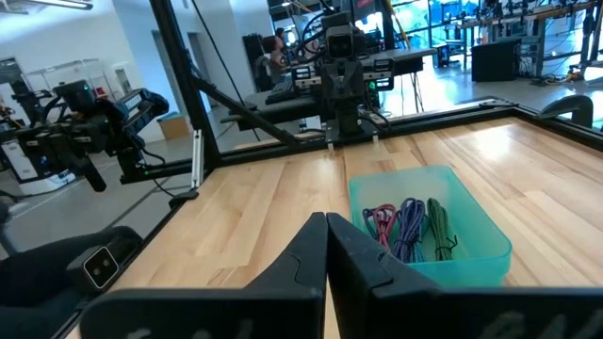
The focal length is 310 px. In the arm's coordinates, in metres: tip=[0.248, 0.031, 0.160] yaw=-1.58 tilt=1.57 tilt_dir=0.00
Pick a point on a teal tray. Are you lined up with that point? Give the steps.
Teal tray: at (476, 267)
Going straight down, the gripper lands: below the image
Error right in the image ≈ 0.102 m
Error up in the image ≈ 0.095 m
Image right, in the arm's axes = (cos(yaw), sin(yaw)) = (cos(-1.58), sin(-1.58)) = (-0.009, -1.000)
Image up, in the arm's axes = (-sin(yaw), cos(yaw)) = (1.000, -0.009)
Move = error right * image right + error up * image up = 0.102 * (-0.009, -1.000) + 0.095 * (1.000, -0.009) = (0.094, -0.103) m
New position = tip + move = (0.248, 0.031) + (0.094, -0.103) = (0.342, -0.072) m
Distance to move = sqrt(0.094^2 + (-0.103)^2) = 0.139 m
Lined up (within 0.02 m)? 0.139 >= 0.02, so no
